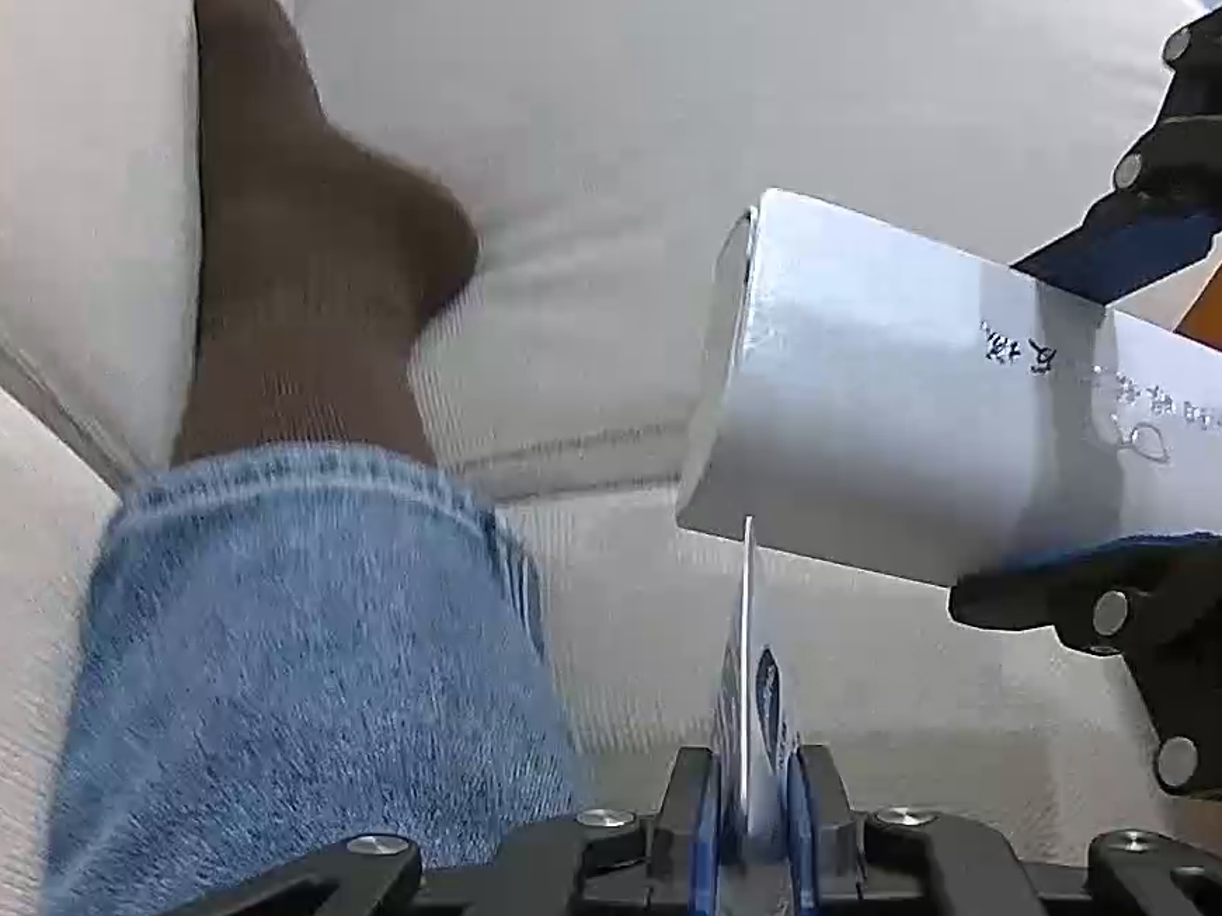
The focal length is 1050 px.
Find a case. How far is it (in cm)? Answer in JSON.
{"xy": [895, 415], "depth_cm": 20.6}
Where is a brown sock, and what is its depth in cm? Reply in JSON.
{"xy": [306, 244], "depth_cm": 35.9}
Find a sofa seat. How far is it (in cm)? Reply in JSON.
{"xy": [697, 51], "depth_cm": 50.8}
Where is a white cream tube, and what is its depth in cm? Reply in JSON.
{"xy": [751, 709], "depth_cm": 14.1}
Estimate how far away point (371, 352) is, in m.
0.341
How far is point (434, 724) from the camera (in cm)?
22.0
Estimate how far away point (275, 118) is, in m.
0.385
